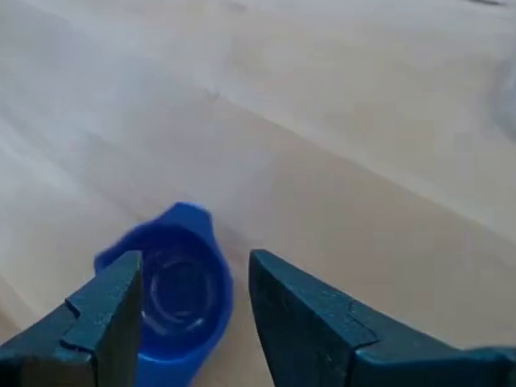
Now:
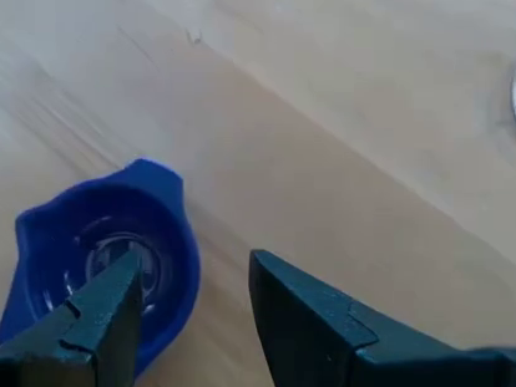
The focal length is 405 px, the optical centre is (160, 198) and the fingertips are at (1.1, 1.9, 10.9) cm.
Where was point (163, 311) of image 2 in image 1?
[210, 324]
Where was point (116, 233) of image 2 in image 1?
[169, 262]
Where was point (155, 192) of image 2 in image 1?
[190, 227]
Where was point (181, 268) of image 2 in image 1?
[219, 285]
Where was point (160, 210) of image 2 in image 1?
[197, 241]
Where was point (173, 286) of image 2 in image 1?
[215, 302]
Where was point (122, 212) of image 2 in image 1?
[171, 244]
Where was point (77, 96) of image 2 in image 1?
[129, 157]
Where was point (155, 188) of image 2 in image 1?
[190, 224]
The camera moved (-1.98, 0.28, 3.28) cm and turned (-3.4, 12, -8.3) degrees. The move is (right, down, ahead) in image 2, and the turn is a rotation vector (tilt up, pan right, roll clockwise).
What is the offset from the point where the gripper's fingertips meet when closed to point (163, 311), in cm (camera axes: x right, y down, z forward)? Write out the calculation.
In image 1: (210, 324)
Lens distortion: small
Corrected for the turn = (210, 324) rotated by (3.4, -12, 8.3) degrees = (108, 298)
Parallax in x = 108 - 163 = -55 px
Pixels from centre = 108 - 160 = -52 px
Depth = (focal length · move right - pixels from centre · move ahead) / parallax = (405 · (-1.98) - (-52) · 3.28) / (-55) = (-801.9 - (-170.56)) / (-55) = -631.34 / (-55) = 11.5 cm
Right of the camera = (x - centre x) · depth / focal length = (163 - 160) · 11.5 / 405 = 0.1 cm
Down from the camera = (y - centre y) · depth / focal length = (311 - 198) · 11.5 / 405 = 3.2 cm
From the fingertips = (right, down, depth) - fingertips = (0.1, 3.2, 11.5) - (1.1, 1.9, 10.9) = (-1.0, 1.3, 0.6) cm
Between the fingers? maybe
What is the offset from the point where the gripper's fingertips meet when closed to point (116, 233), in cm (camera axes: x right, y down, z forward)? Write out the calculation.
In image 1: (169, 262)
Lens distortion: small
Corrected for the turn = (169, 262) rotated by (3.4, -12, 8.3) degrees = (76, 233)
Parallax in x = 76 - 116 = -40 px
Pixels from centre = 76 - 160 = -84 px
Depth = (focal length · move right - pixels from centre · move ahead) / parallax = (405 · (-1.98) - (-84) · 3.28) / (-40) = (-801.9 - (-275.52)) / (-40) = -526.38 / (-40) = 13.2 cm
Right of the camera = (x - centre x) · depth / focal length = (116 - 160) · 13.2 / 405 = -1.4 cm
Down from the camera = (y - centre y) · depth / focal length = (233 - 198) · 13.2 / 405 = 1.1 cm
From the fingertips = (right, down, depth) - fingertips = (-1.4, 1.1, 13.2) - (1.1, 1.9, 10.9) = (-2.5, -0.8, 2.3) cm
Between the fingers? no
